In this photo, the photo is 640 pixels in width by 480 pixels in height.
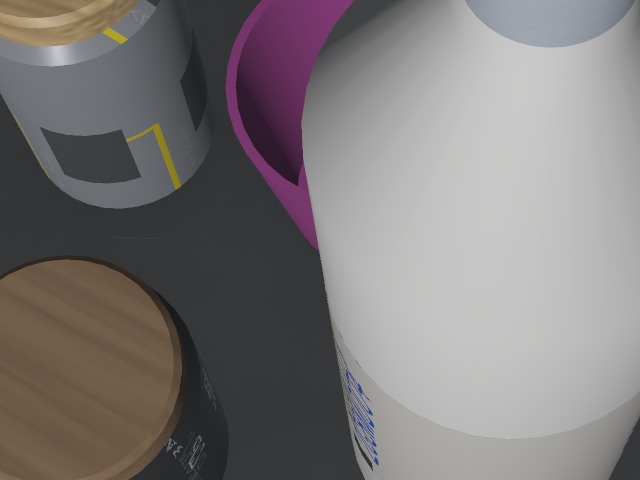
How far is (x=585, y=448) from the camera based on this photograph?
0.407m

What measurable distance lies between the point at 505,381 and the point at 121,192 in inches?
9.72

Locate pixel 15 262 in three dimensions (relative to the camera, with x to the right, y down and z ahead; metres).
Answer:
(-0.105, 0.008, 0.569)

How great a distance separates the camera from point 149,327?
455 millimetres

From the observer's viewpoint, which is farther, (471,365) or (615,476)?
(615,476)

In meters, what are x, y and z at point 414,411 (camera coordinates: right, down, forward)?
(0.022, 0.040, 0.382)

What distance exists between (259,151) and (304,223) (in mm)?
31

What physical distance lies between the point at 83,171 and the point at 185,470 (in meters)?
0.113

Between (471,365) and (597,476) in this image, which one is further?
(597,476)

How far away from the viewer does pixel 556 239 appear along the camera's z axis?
0.291 meters

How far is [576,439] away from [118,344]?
5.22 inches

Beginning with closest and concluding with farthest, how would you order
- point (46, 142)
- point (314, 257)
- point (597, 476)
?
point (597, 476) < point (46, 142) < point (314, 257)

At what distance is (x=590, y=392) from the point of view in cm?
35.1

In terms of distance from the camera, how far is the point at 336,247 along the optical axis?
32.1 centimetres

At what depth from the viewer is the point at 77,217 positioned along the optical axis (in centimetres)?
57.4

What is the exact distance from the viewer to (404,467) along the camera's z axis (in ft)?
1.465

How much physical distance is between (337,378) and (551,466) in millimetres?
145

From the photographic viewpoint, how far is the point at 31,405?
0.449m

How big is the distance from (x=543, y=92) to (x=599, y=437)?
15.5 centimetres

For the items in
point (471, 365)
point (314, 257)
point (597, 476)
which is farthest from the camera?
point (314, 257)

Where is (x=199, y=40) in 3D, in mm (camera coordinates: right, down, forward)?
(-43, -72, 595)

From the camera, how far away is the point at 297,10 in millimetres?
513

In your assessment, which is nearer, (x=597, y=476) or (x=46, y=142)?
(x=597, y=476)
